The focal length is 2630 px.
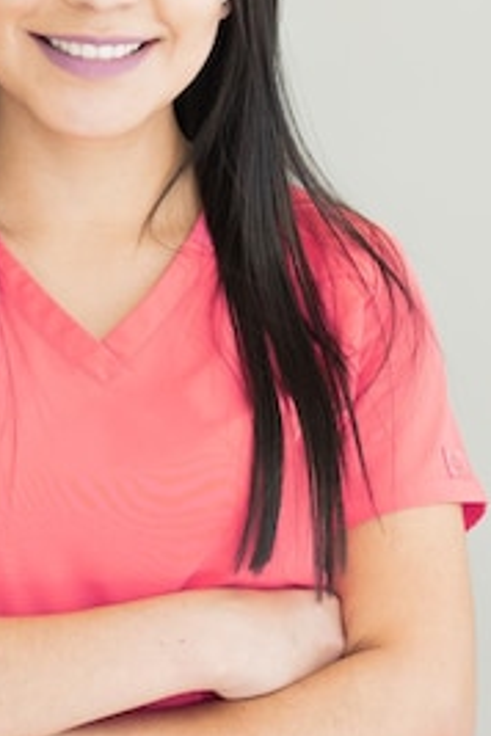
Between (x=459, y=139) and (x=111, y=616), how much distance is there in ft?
4.56

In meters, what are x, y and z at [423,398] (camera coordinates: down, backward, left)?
(0.02, -1.68, -0.11)

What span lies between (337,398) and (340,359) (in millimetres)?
28

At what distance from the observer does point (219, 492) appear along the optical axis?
1607 millimetres

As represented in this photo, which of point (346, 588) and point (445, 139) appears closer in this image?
point (346, 588)

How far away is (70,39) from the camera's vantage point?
1578 millimetres

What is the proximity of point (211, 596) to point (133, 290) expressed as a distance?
8.2 inches

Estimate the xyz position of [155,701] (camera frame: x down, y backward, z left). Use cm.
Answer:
(20, -163, 6)

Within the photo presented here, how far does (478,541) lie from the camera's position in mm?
2910

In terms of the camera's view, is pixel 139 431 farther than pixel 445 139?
No

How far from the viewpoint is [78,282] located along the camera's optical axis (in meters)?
1.66

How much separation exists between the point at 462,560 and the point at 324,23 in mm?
1196

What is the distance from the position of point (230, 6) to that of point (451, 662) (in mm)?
433

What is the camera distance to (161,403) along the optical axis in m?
1.61

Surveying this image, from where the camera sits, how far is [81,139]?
1.65 metres

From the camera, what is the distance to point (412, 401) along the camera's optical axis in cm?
167

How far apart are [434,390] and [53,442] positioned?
0.26m

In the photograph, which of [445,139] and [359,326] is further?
[445,139]

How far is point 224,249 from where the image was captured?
5.52 ft

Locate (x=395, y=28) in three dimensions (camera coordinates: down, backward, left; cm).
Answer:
(-36, -280, -16)

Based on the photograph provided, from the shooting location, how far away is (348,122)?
2799mm
